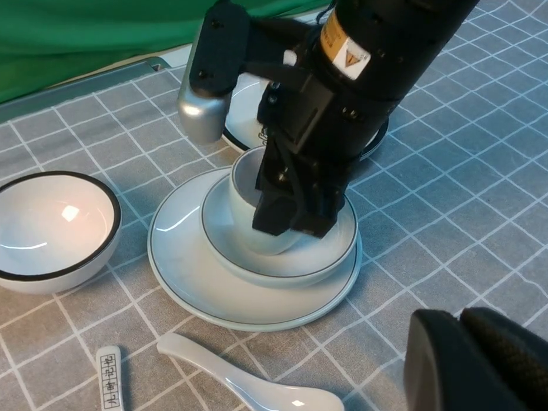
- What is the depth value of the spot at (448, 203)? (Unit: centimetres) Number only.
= 53.5
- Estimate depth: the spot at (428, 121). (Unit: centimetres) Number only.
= 62.3
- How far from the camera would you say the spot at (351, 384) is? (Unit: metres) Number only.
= 0.394
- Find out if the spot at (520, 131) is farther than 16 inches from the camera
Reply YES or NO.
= YES
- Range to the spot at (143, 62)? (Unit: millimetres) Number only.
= 652
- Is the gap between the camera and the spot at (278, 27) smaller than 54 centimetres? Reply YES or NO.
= YES
